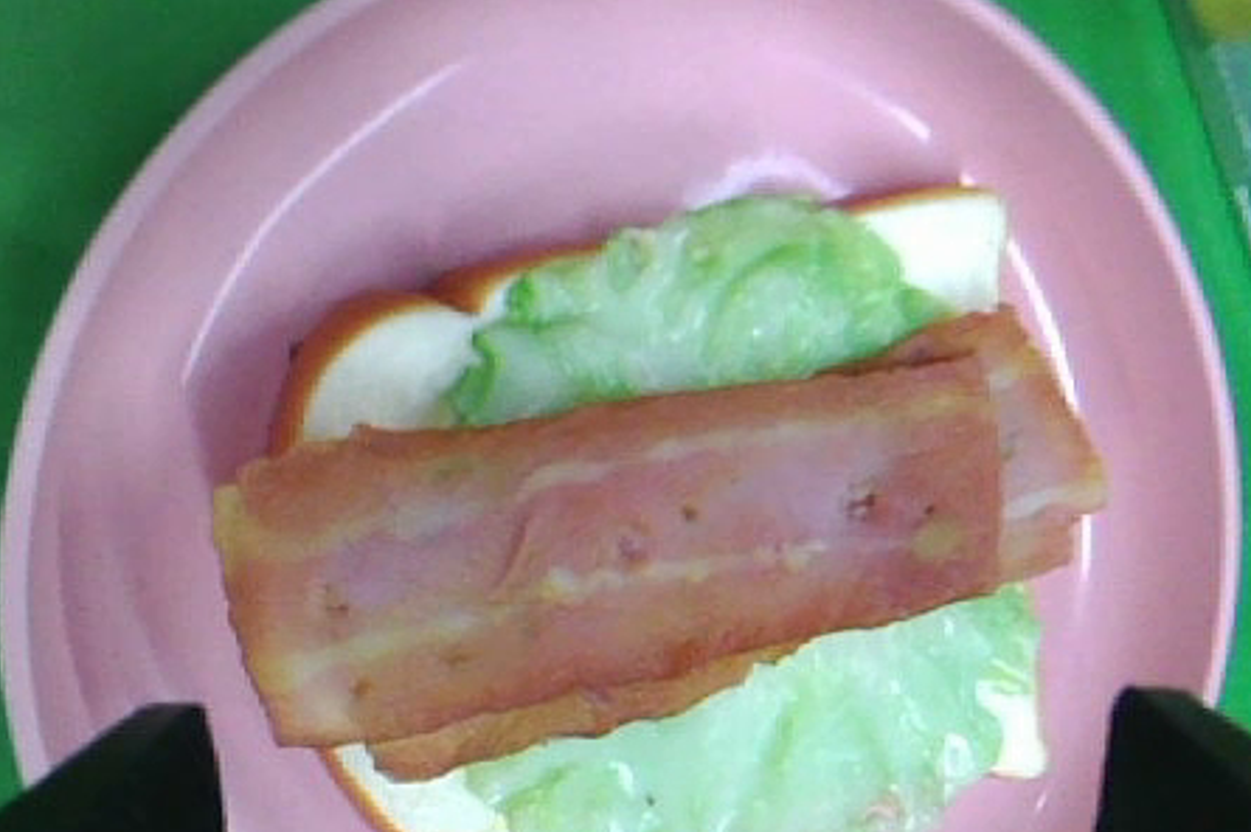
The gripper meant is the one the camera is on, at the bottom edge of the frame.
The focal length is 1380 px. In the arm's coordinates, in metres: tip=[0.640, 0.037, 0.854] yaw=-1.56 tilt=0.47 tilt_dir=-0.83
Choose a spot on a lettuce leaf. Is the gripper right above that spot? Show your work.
Lettuce leaf: at (721, 310)
Where the gripper would land: (433, 609)
Gap right in the image ~ 0.047 m
Gap up in the image ~ 0.045 m
Image right, in the arm's axes = (cos(yaw), sin(yaw)) = (cos(-1.56), sin(-1.56)) = (0.011, -1.000)
Image up, in the arm's axes = (-sin(yaw), cos(yaw)) = (1.000, 0.011)
Move = gap right * image right + gap up * image up = 0.047 * (0.011, -1.000) + 0.045 * (1.000, 0.011) = (0.046, -0.047) m
New position = tip + move = (0.640, 0.037) + (0.046, -0.047) = (0.686, -0.010) m
Distance to move = sqrt(0.046**2 + (-0.047)**2) = 0.066 m
Lined up (within 0.02 m)? 0.066 >= 0.02, so no
